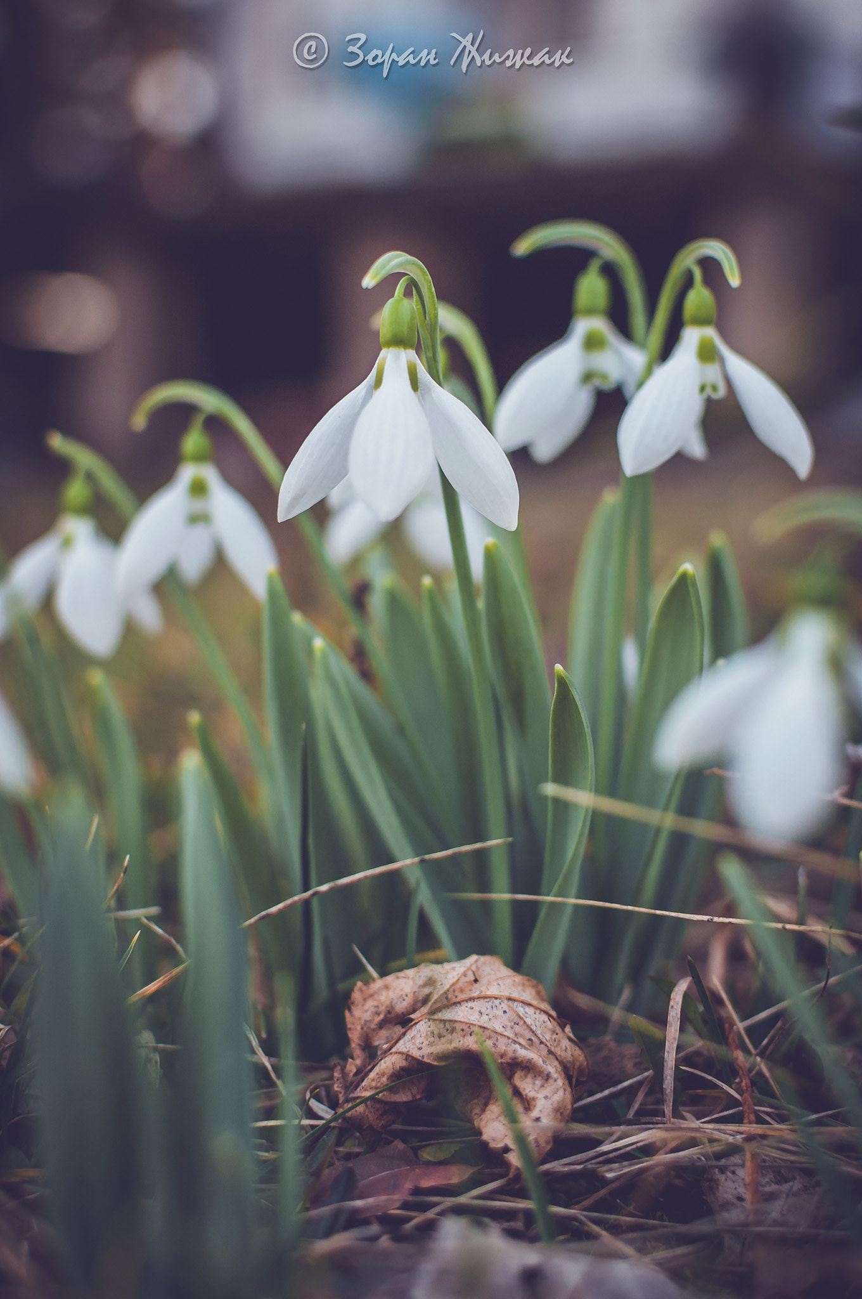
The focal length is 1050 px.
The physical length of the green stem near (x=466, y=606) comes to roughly 4.8 inches.
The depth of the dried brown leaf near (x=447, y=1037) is 6.9 inches.
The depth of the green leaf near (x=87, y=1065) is 4.9 inches.
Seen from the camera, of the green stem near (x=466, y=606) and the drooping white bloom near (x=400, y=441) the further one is the green stem.
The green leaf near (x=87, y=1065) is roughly 0.5 inches across.
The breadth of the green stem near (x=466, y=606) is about 0.1 inches.
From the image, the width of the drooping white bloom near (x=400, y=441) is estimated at 1.3 inches.
